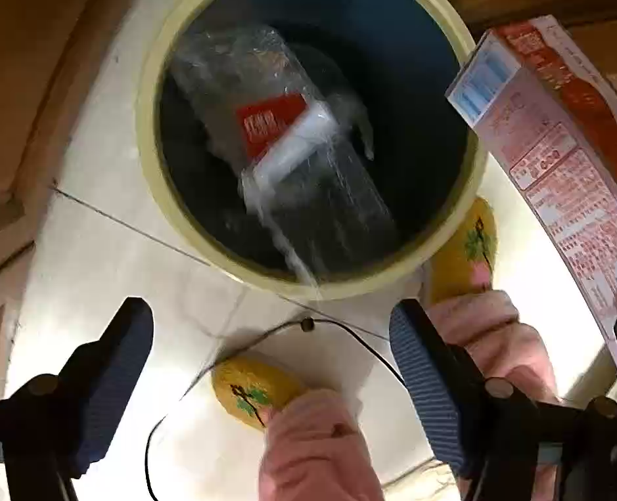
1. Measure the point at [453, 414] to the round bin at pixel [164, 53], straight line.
23.0 cm.
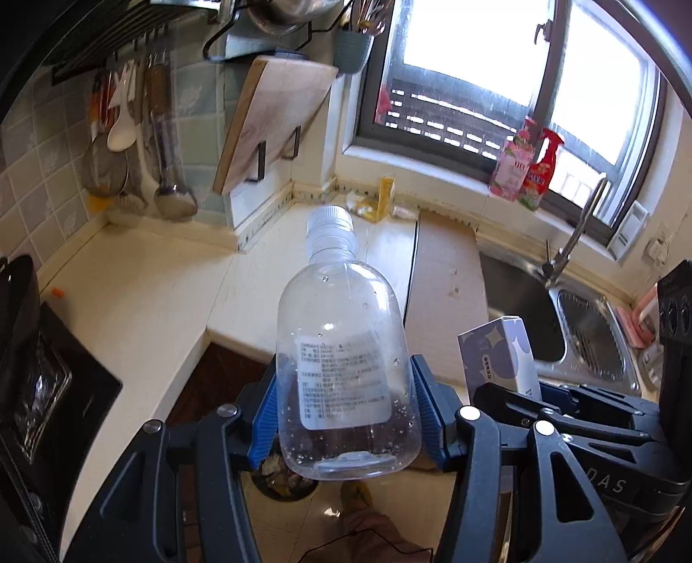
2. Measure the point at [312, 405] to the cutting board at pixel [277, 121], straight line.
44.7 cm.
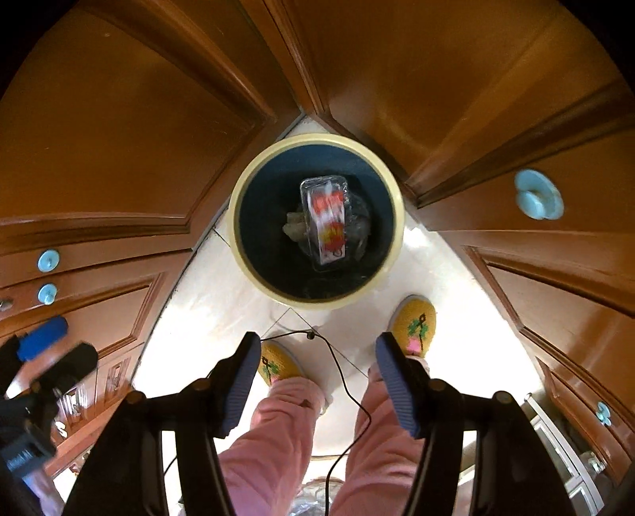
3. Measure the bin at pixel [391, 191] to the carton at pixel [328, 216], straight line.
17.7 cm.
